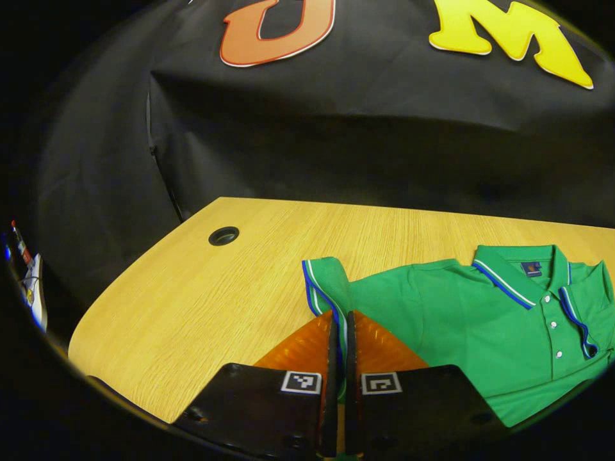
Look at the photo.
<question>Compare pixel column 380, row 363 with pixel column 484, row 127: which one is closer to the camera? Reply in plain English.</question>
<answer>Looks like pixel column 380, row 363.</answer>
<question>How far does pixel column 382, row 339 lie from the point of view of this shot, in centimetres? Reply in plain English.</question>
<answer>About 8.7 centimetres.</answer>
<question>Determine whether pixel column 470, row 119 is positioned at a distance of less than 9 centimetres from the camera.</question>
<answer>no</answer>
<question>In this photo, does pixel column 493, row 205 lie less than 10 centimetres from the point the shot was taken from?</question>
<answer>no</answer>
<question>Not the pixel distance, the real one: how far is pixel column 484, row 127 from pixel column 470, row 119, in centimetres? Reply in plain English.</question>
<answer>About 2.5 centimetres.</answer>
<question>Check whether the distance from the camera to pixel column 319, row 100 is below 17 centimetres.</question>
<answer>no</answer>
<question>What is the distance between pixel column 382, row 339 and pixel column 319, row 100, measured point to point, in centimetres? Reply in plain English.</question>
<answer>About 31.6 centimetres.</answer>
